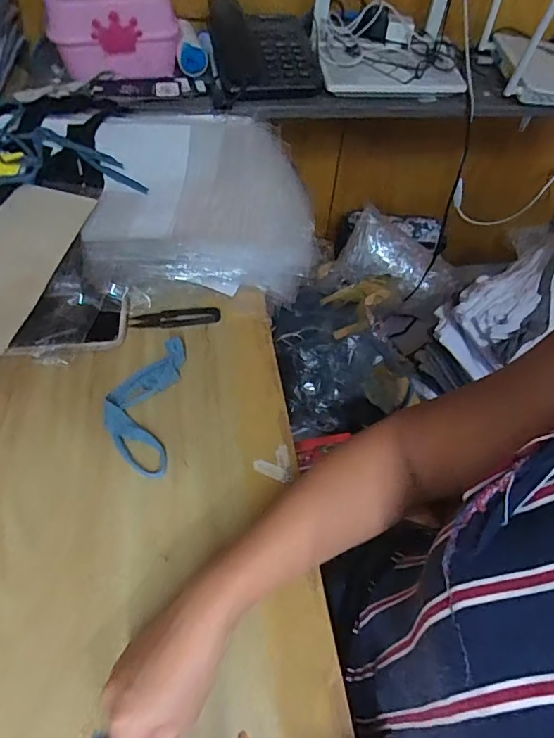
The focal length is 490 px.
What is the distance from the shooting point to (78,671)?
14.49 inches

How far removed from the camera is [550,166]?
106.5 cm

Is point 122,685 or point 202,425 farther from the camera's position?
point 202,425

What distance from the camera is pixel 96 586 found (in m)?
0.401

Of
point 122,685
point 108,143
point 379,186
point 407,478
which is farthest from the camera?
point 379,186

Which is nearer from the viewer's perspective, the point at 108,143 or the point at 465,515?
the point at 465,515

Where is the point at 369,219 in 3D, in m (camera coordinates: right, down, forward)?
(0.193, -0.310, 0.981)

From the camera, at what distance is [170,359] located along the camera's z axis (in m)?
0.503

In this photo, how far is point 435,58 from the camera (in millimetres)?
738

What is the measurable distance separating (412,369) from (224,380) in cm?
48.8

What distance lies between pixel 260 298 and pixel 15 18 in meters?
0.612

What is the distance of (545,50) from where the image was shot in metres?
0.803

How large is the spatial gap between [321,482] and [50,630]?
9.24 inches

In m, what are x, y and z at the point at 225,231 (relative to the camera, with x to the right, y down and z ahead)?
(-0.059, -0.159, 0.555)

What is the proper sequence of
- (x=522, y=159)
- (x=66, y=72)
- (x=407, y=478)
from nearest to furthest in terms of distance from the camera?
1. (x=407, y=478)
2. (x=66, y=72)
3. (x=522, y=159)

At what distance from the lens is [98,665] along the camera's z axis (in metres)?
0.370

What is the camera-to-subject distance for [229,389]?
1.688ft

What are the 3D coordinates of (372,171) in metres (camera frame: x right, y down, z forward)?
(0.227, -0.469, 1.121)

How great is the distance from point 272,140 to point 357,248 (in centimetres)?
39.7

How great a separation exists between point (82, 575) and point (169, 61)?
0.695 m

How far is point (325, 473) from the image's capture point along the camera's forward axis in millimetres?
352

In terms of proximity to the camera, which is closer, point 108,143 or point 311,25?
point 108,143

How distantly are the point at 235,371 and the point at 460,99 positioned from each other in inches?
23.23
